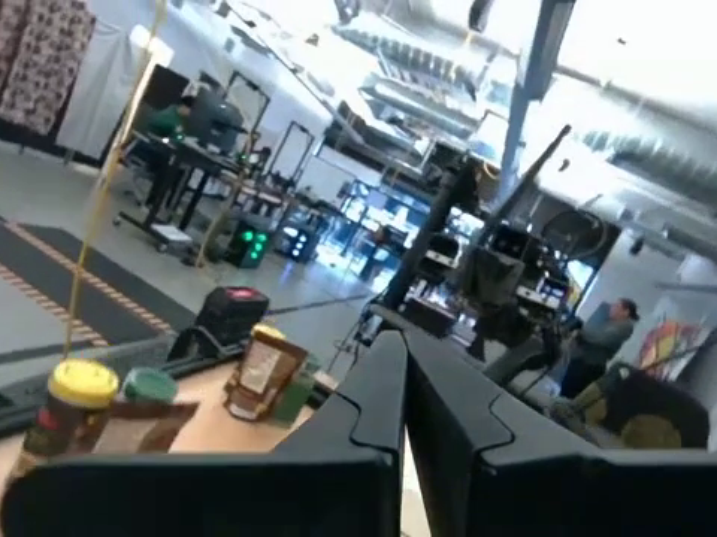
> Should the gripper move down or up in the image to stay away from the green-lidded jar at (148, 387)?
up
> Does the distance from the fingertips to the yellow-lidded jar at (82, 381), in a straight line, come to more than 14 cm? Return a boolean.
true
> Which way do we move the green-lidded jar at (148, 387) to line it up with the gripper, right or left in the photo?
right
